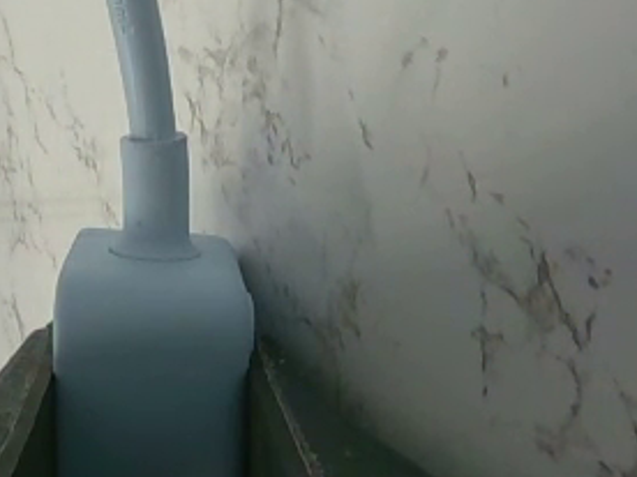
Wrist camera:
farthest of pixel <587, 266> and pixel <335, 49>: pixel <335, 49>
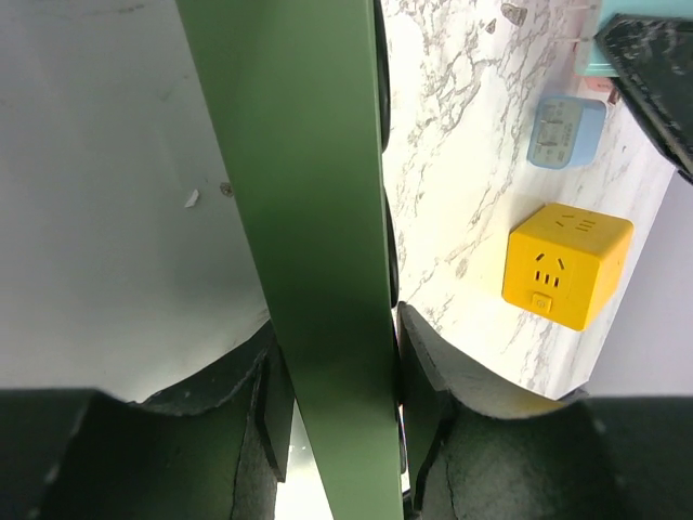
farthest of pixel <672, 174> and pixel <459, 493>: pixel <672, 174>
